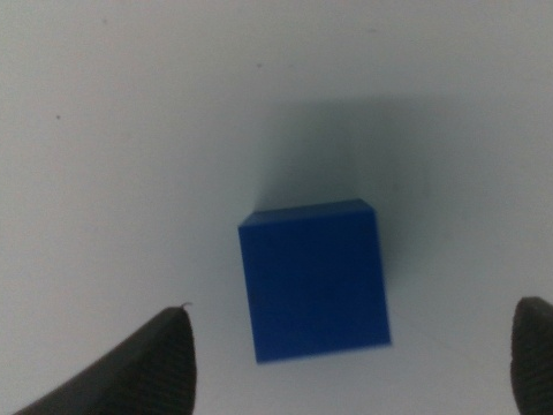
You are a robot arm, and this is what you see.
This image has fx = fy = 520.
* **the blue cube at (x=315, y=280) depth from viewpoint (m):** 0.18
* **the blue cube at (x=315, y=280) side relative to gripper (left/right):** left
